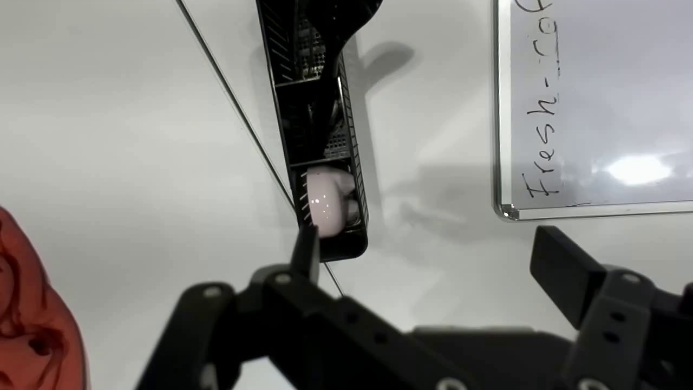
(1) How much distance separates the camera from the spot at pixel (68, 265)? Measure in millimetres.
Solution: Depth: 529mm.
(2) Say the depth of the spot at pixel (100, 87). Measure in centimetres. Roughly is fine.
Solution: Around 48cm.
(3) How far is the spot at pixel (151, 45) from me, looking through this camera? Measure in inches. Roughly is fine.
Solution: 18in or so.
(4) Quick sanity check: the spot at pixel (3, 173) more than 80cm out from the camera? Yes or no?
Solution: No.
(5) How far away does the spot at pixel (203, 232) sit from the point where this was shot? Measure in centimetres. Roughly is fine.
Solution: Its depth is about 50cm.
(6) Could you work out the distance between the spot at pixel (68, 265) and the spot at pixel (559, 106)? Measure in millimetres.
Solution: My estimate is 634mm.
